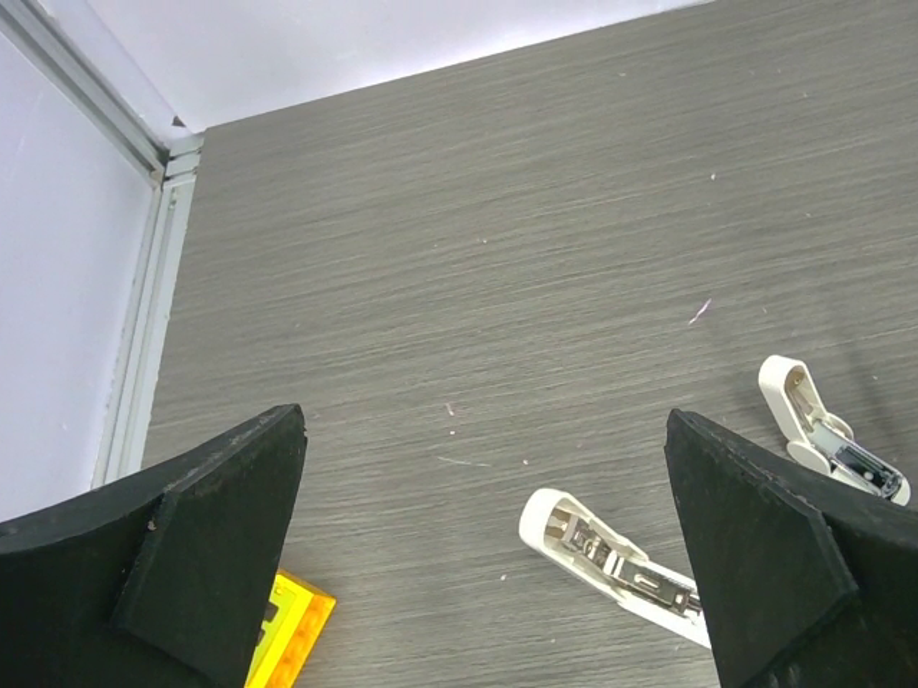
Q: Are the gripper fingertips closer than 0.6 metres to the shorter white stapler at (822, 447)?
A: Yes.
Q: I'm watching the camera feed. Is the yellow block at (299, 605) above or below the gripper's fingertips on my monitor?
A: In the 2D image, the yellow block at (299, 605) is below the gripper's fingertips.
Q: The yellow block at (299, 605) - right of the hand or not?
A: No.
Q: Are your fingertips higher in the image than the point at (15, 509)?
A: Yes.
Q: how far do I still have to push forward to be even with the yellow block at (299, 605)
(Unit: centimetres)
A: To be level with the yellow block at (299, 605), the gripper must still advance 3.3 centimetres.
